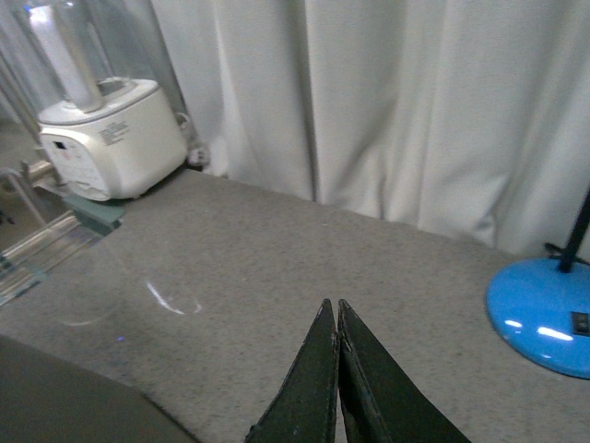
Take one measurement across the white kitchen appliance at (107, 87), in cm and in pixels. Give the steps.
Real size ≈ 21.7 cm
Edge pixels: (38, 120), (149, 68)
Apparent size = √((149 − 38)² + (120 − 68)²) = 123 px
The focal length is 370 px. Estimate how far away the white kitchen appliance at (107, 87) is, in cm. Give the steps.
Depth = focal length × real size ÷ apparent size = 370 × 21.7 ÷ 123 = 65.3 cm
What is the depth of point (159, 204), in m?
0.68
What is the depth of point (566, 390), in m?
0.31
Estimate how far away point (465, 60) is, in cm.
33.4
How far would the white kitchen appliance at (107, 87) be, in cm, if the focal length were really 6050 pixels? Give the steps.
Depth = focal length × real size ÷ apparent size = 6050 × 21.7 ÷ 123 = 1067.4 cm
